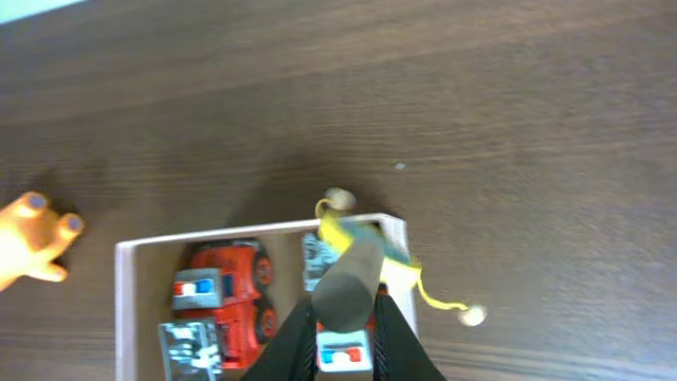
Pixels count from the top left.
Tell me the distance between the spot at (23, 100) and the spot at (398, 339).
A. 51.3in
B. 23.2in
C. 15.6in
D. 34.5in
B. 23.2in
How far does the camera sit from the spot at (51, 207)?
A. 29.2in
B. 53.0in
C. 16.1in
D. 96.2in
C. 16.1in
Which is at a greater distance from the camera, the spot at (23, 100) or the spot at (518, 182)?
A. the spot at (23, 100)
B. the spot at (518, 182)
A. the spot at (23, 100)
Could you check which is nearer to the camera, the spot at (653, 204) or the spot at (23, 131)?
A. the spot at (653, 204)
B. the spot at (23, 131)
A. the spot at (653, 204)
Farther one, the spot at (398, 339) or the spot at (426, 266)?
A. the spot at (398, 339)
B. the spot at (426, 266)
B. the spot at (426, 266)
